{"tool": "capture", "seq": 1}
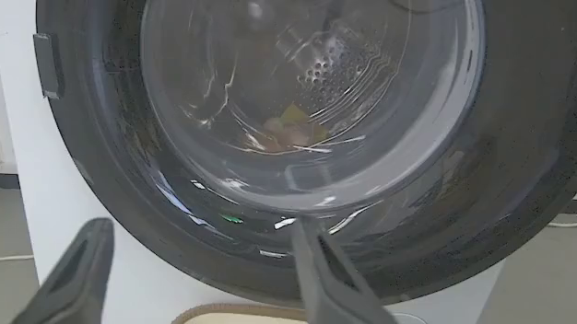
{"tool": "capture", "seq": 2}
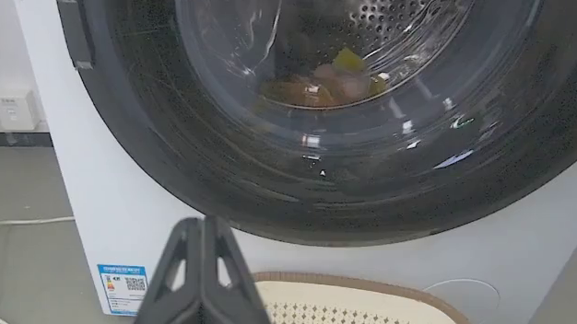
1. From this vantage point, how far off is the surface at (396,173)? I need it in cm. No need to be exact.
48
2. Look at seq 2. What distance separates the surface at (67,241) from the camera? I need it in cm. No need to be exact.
83
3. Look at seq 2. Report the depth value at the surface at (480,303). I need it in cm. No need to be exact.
64
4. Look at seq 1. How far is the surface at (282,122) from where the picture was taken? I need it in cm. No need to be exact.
55
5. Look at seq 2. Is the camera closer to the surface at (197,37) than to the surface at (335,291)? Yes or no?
Yes
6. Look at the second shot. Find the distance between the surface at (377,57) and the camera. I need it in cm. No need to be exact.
48
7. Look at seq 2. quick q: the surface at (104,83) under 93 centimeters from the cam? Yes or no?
Yes
